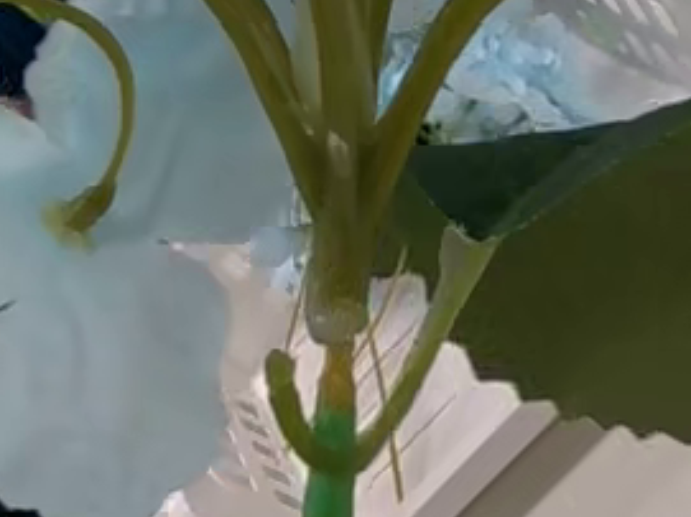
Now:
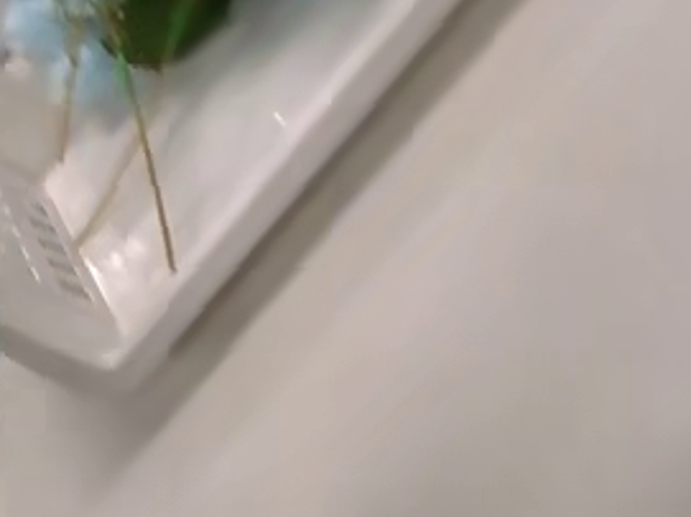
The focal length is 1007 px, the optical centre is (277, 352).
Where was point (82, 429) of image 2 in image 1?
out of view
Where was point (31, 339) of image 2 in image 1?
out of view
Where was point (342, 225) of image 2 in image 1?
[592, 464]
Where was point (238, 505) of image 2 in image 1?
out of view
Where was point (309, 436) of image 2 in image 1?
out of view
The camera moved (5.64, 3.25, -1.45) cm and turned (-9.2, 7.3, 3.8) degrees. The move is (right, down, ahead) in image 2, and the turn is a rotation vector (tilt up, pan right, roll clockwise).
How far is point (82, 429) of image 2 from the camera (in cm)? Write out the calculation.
Match in image 1: out of view, so can't triangulate
Depth ≈ 61.6 cm
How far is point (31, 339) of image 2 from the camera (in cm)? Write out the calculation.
Match in image 1: out of view, so can't triangulate
Depth ≈ 52.4 cm
